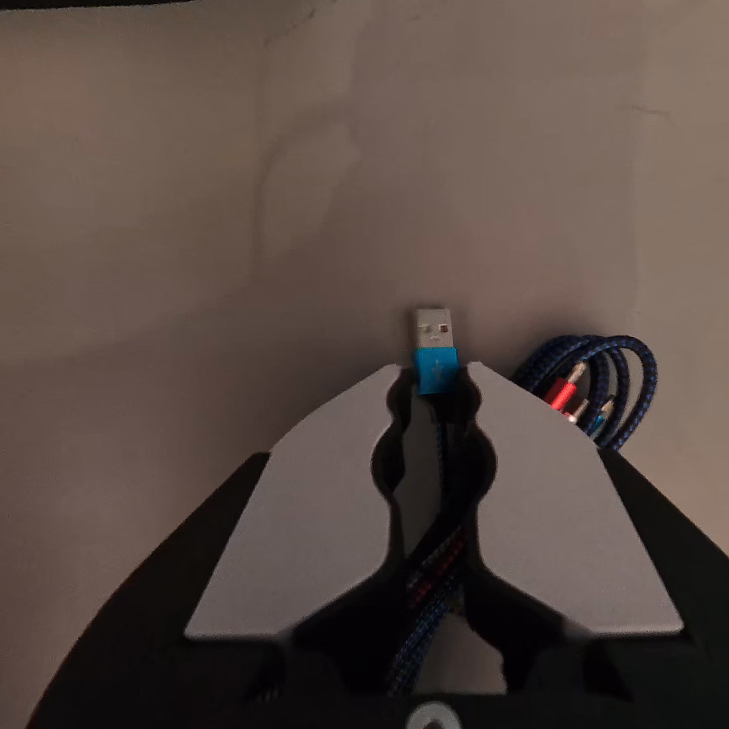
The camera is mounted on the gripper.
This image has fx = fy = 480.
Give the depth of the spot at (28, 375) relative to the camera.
Roughly 0.190m.
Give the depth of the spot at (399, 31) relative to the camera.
Roughly 0.174m.
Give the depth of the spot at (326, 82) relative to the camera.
Roughly 0.178m.
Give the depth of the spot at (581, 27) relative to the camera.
Roughly 0.156m.
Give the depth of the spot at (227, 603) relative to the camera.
Roughly 0.069m.
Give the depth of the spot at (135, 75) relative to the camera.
Roughly 0.199m.
